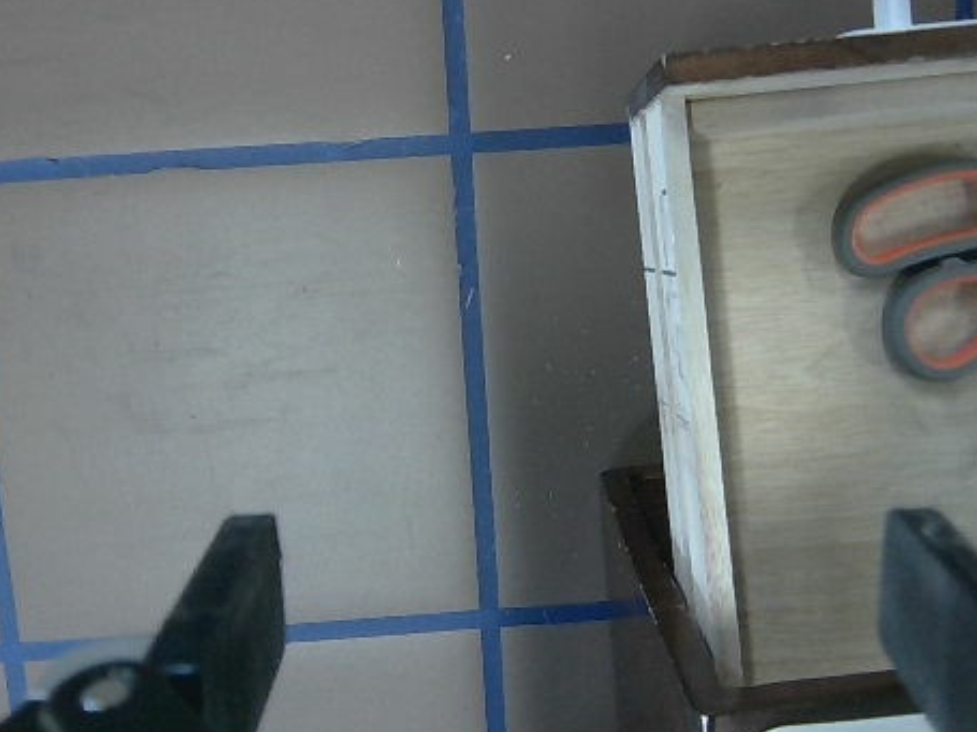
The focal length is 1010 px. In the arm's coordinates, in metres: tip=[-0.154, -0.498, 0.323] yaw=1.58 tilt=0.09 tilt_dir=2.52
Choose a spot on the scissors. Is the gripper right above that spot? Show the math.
Scissors: pixel (975, 243)
Where the gripper would land: (514, 269)
Gap right in the picture ≈ 0.161 m
Gap up in the picture ≈ 0.023 m
Picture right, in the arm's axes = (cos(yaw), sin(yaw)) = (cos(1.58), sin(1.58)) = (-0.009, 1.000)
Picture up, in the arm's axes = (-sin(yaw), cos(yaw)) = (-1.000, -0.009)
Move = gap right × picture right + gap up × picture up = 0.161 × (-0.009, 1.000) + 0.023 × (-1.000, -0.009) = (-0.024, 0.161) m
New position = tip + move = (-0.154, -0.498) + (-0.024, 0.161) = (-0.178, -0.337) m
Distance to move = √((-0.024)² + 0.161²) = 0.163 m
Lined up (within 0.02 m)? 0.163 ≥ 0.02, so no
